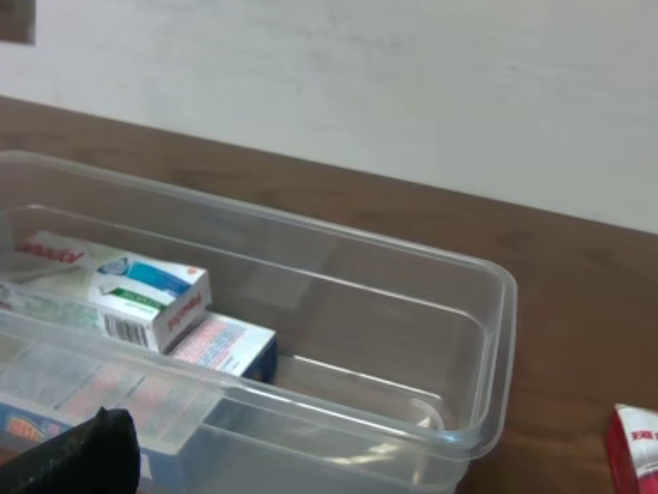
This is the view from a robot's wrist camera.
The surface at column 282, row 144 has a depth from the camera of 25.3 inches.
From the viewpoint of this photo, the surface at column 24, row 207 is 14.3 inches away.
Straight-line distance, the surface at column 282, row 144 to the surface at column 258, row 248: 13.2 inches.
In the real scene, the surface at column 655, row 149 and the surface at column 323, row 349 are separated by 15.7 inches, point to point.
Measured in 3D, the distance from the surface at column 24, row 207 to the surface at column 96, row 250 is 2.4 inches.
